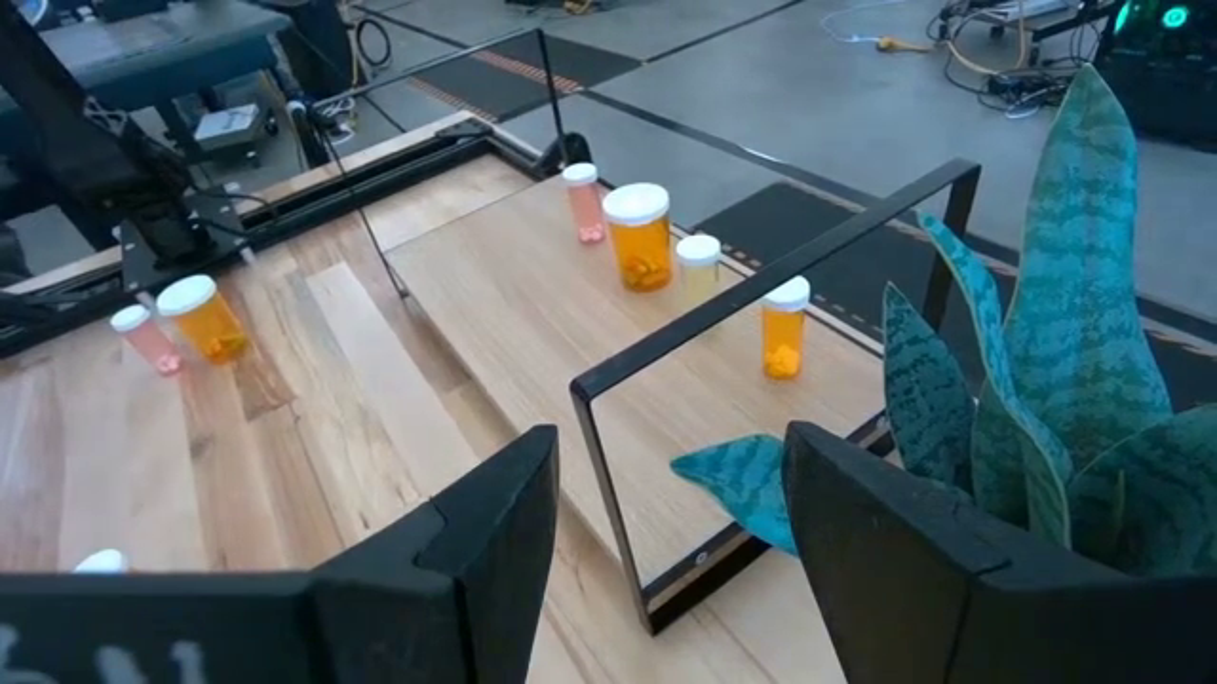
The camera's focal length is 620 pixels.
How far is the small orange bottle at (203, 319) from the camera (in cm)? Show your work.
True size ≈ 4.2 cm
Edges: (187, 336), (223, 300)
Size in the image = √((223 - 187)² + (336 - 300)²) = 51 px
Distance from the camera = focal length × true size / size in the image = 620 × 4.2 / 51 = 51.1 cm
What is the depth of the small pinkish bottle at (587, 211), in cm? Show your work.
True size ≈ 6.3 cm
Edges: (578, 163), (593, 241)
Size in the image = √((593 - 578)² + (241 - 163)²) = 79 px
Distance from the camera = focal length × true size / size in the image = 620 × 6.3 / 79 = 49.4 cm
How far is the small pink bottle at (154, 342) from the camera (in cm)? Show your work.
True size ≈ 6.5 cm
Edges: (122, 310), (179, 367)
Size in the image = √((179 - 122)² + (367 - 310)²) = 81 px
Distance from the camera = focal length × true size / size in the image = 620 × 6.5 / 81 = 49.8 cm
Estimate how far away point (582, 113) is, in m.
3.179
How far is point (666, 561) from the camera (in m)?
0.293
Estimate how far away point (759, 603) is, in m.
0.315
